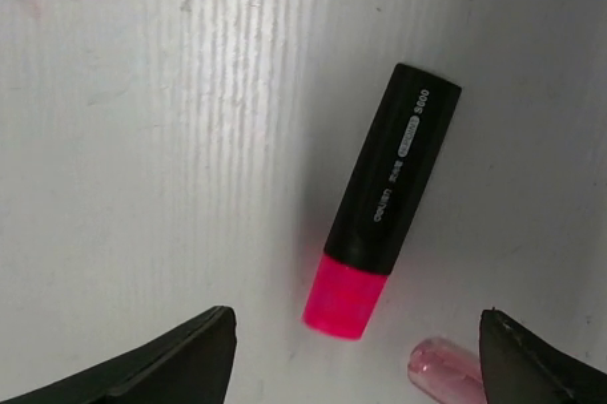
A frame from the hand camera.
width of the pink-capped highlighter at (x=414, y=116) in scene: 1.0in.
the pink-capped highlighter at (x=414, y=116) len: 4.1in.
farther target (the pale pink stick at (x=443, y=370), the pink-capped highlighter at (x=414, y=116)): The pale pink stick.
